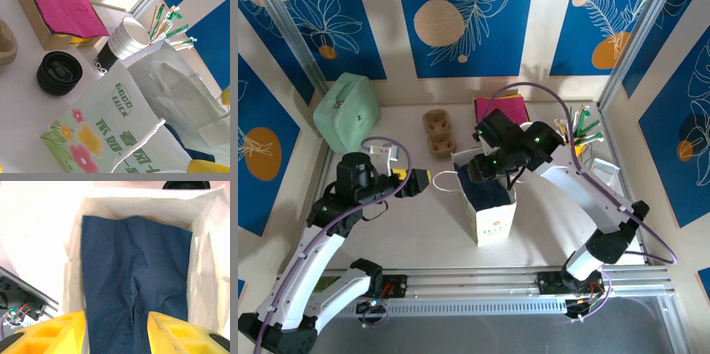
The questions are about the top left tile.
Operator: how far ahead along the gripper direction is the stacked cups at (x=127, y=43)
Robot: around 39.1 centimeters
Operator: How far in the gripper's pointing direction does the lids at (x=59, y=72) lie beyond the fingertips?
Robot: around 33.0 centimeters
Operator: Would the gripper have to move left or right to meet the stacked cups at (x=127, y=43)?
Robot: right
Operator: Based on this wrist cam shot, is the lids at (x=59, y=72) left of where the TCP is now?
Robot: yes
